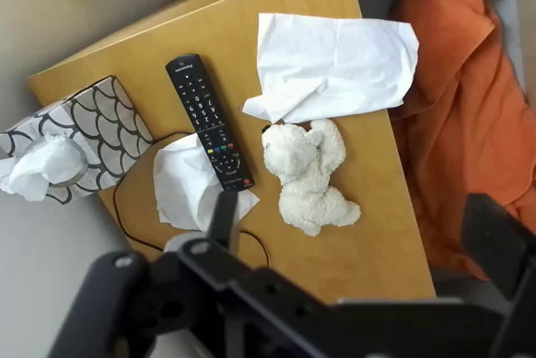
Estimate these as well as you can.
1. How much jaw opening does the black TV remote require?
0.047 meters, roughly.
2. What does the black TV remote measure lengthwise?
Roughly 0.215 meters.
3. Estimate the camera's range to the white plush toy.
About 0.542 meters from the camera.
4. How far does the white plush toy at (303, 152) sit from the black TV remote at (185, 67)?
~0.192 meters
